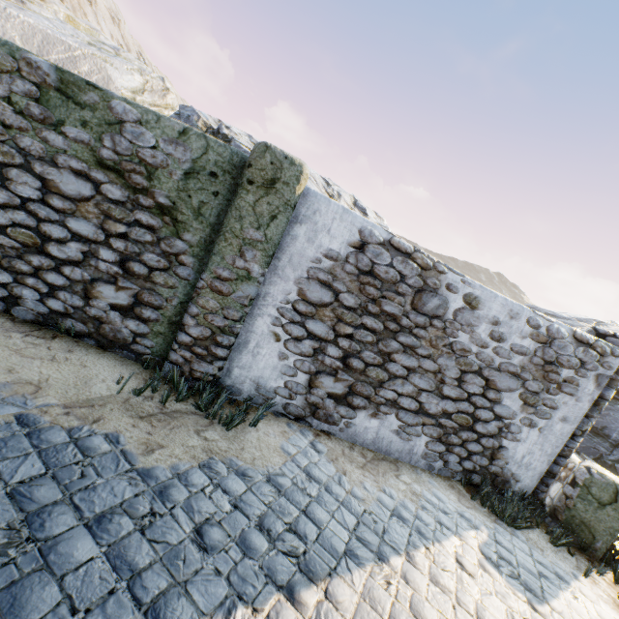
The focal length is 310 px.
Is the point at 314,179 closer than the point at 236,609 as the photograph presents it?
No

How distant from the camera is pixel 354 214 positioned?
400 cm

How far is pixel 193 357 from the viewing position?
404cm

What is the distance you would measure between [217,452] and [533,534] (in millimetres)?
4830

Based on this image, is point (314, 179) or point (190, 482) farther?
point (314, 179)

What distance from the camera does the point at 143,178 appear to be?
12.0 feet

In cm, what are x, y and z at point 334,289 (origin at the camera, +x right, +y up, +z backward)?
(33, 27, -416)

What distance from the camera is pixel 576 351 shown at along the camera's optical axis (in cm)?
469

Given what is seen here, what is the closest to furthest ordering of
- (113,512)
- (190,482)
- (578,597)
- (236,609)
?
(236,609)
(113,512)
(190,482)
(578,597)

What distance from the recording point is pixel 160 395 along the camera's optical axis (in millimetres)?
3715

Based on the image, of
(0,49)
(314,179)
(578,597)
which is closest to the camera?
(0,49)

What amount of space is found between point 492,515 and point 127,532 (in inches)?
192

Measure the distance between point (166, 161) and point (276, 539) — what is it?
408cm

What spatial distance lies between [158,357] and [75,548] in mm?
2428

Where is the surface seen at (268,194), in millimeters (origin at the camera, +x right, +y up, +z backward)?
(-489, 1364, -3684)

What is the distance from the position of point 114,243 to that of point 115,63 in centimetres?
577

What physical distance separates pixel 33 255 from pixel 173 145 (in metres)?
2.17

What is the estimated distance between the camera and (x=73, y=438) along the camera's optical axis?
2.66 m

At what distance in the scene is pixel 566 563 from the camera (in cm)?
425

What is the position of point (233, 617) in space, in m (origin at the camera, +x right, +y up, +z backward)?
(-0.49, -1.97, -1.98)

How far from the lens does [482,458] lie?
5.00 meters

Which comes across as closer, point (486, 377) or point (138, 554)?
point (138, 554)

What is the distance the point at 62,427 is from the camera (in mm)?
2715
